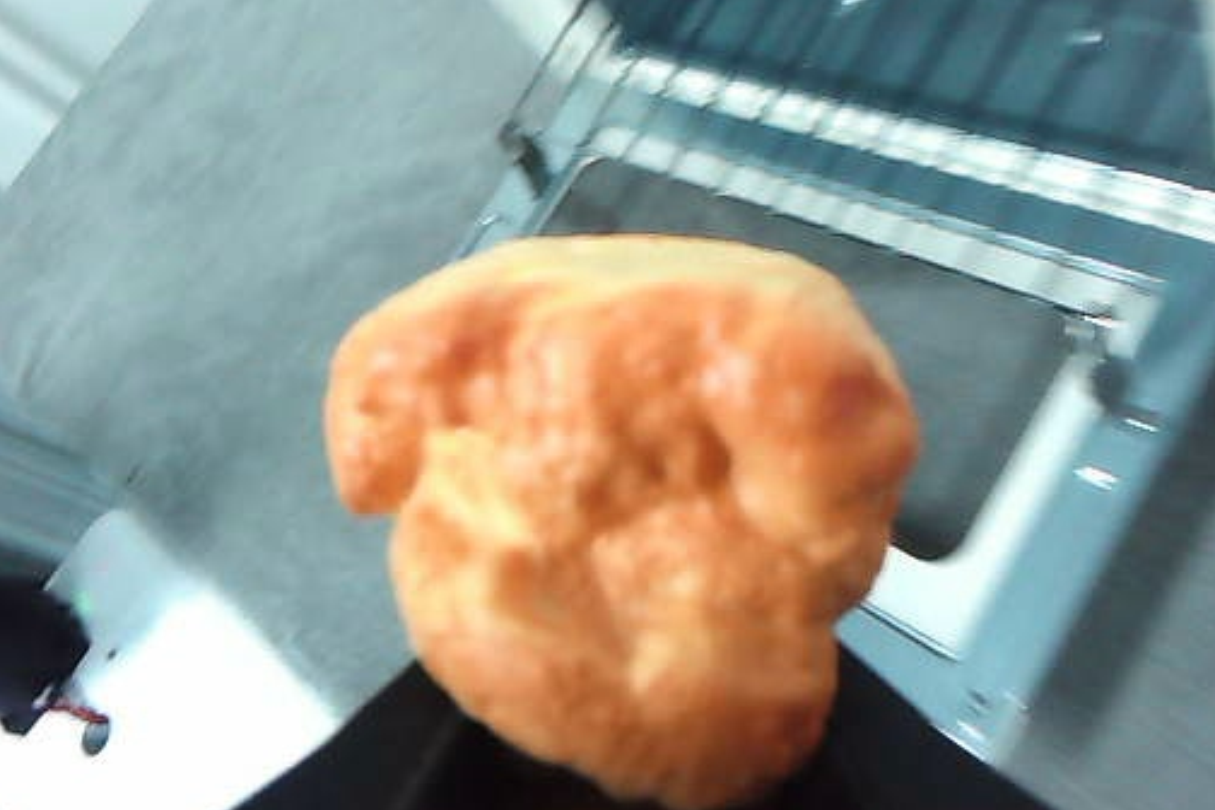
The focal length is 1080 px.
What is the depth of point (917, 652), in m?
0.304
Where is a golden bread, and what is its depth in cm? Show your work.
Location: (623, 505)
Endpoints: (327, 413), (874, 577)
Span in the image = sqrt((874 - 327)^2 + (577 - 413)^2) = 571 px
True span ≈ 4.6 cm
Distance from the camera = focal length * true span / span in the image = 1080 * 4.6 / 571 = 8.7 cm
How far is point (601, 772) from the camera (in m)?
0.079
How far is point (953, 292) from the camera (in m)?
0.397
